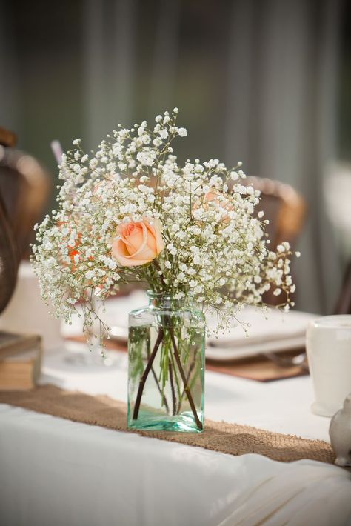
What's the straight distance from the peach rose bloom @ <138, 243> over to the glass vase @ <166, 367>? Round it.
Answer:
The distance from the peach rose bloom @ <138, 243> to the glass vase @ <166, 367> is 13 centimeters.
Let me know the depth of the peach rose bloom @ <138, 243>. Round it.
Answer:
The peach rose bloom @ <138, 243> is at a depth of 99 centimeters.
Tell me the distance from the viewpoint to the spot at <298, 407>. Round it.
Answer:
From where the picture was taken, the spot at <298, 407> is about 115 centimeters away.
What's the range from the camera to the flower stem @ <184, 379>? Round it.
Answer:
Relative to the camera, the flower stem @ <184, 379> sits at a depth of 104 centimeters.
Where along the depth axis is the glass vase, counting from the camera? Round it.
Answer:
The camera's distance to the glass vase comes out to 105 centimeters.
Is the flower bouquet or the spot at <27, 317> the nearer one?
Answer:
In the depth comparison of the flower bouquet and the spot at <27, 317>, the closer one is the flower bouquet.
Checking: how far is the spot at <5, 410> from my camera right now? Round it.
Answer:
Relative to the camera, the spot at <5, 410> sits at a depth of 112 centimeters.
How far away does the spot at <169, 203> sit from the point where this was shot? Round it.
Answer:
From where the picture was taken, the spot at <169, 203> is about 103 centimeters away.
